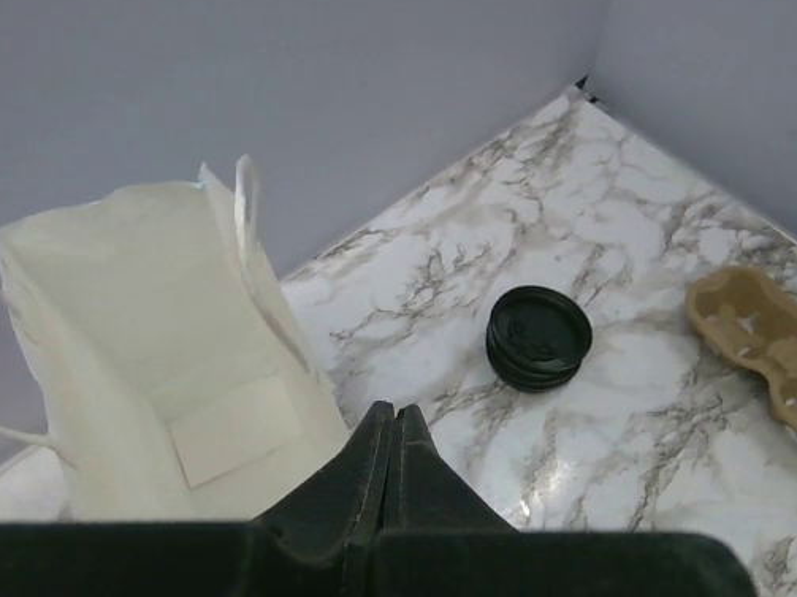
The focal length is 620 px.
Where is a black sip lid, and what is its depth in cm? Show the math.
Pixel: (539, 331)
Opposite edges: (512, 386), (558, 294)
Apparent size = √((558 − 512)² + (386 − 294)²) = 103 px
Physical size ≈ 9.7 cm
Depth = focal length × physical size ÷ apparent size = 620 × 9.7 ÷ 103 = 58.4 cm
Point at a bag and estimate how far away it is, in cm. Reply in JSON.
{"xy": [190, 409], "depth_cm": 55.8}
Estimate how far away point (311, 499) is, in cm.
8.7
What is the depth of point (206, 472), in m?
0.53
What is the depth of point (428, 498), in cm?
8.7
